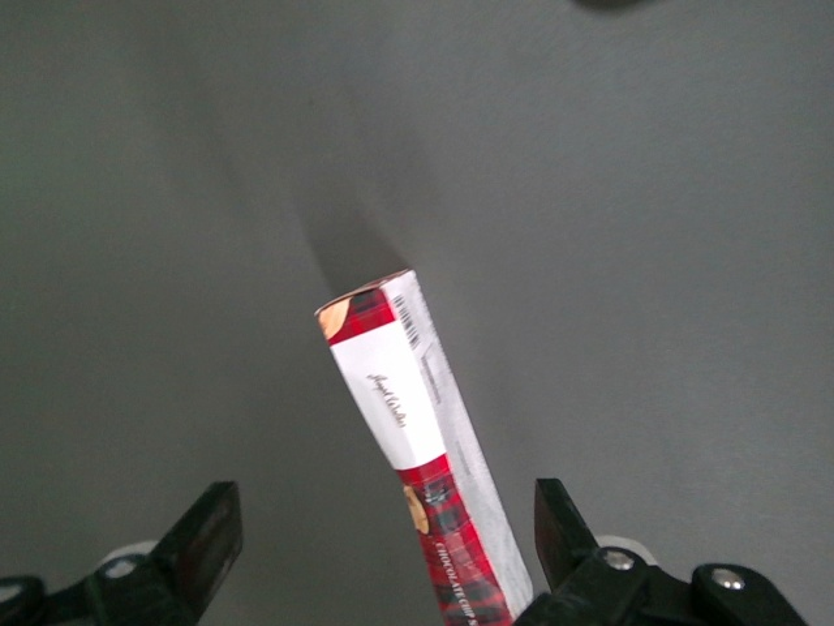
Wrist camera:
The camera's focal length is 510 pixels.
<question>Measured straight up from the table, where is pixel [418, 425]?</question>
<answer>7.8 centimeters</answer>
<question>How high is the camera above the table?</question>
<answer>30.9 centimeters</answer>
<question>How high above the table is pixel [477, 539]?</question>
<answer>7.3 centimeters</answer>
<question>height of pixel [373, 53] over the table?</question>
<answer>0.0 centimeters</answer>
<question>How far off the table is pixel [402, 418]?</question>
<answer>8.1 centimeters</answer>
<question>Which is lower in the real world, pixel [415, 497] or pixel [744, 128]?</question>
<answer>pixel [744, 128]</answer>
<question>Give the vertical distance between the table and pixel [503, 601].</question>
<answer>7.4 centimeters</answer>
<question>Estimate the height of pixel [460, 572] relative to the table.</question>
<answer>8.0 centimeters</answer>
